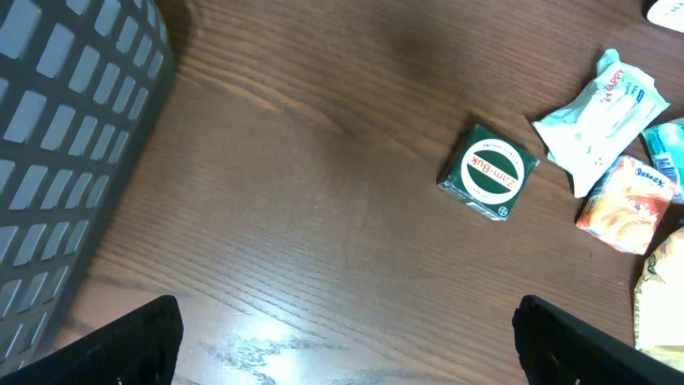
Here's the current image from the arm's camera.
Query: Please work out how wide the snack bag at pixel [627, 202] is.
A. 13.6 cm
B. 5.9 cm
C. 9.0 cm
Result: B
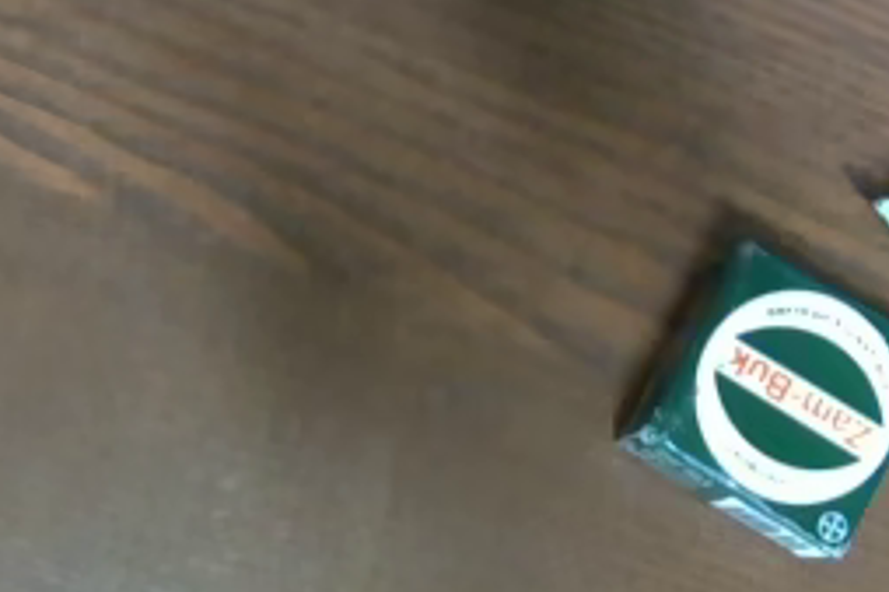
Query: Please work out how wide the teal packet at pixel [775, 415] is.
A. 10.3 cm
B. 17.1 cm
C. 6.2 cm
D. 3.7 cm
Result: C
